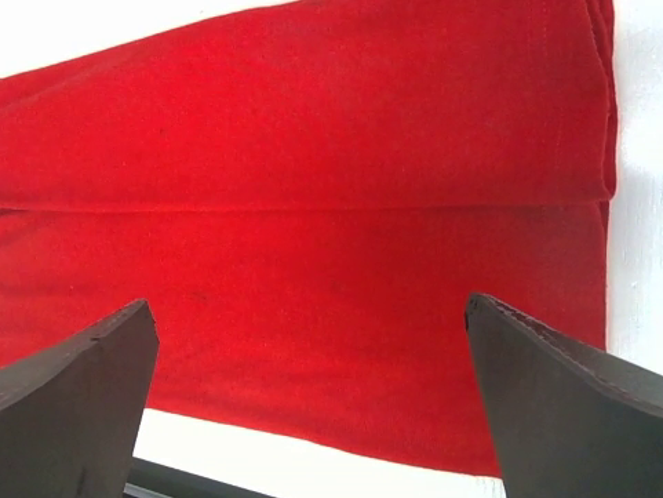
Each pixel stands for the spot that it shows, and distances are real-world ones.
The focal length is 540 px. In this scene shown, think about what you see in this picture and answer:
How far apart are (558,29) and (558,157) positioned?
1.78 inches

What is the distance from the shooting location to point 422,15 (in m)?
0.21

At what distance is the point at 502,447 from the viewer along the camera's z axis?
12.4cm

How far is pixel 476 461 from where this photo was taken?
0.759ft

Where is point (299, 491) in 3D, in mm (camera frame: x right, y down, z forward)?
(-18, 136, 297)

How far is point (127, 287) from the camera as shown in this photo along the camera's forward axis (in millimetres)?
315

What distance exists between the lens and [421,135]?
222 millimetres

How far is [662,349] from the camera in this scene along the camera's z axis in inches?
7.83

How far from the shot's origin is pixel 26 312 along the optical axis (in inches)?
14.16

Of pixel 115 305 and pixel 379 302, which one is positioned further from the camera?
pixel 115 305

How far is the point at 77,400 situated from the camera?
0.10m

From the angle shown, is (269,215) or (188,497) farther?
(188,497)

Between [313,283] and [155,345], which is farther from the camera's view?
[313,283]

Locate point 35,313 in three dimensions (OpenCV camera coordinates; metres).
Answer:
(-0.202, 0.044, 0.356)

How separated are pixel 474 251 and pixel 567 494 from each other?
0.14m

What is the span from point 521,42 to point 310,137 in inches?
3.81

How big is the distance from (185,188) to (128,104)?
5.7 centimetres

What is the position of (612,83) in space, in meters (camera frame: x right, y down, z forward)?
(0.097, -0.057, 0.186)

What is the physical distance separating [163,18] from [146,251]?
13.0cm

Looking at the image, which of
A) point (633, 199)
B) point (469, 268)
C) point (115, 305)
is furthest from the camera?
point (115, 305)

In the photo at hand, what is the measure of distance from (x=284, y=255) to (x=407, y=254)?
2.51 inches

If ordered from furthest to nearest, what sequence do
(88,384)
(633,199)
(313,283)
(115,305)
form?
(115,305) → (313,283) → (633,199) → (88,384)

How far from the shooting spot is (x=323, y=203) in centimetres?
25.0
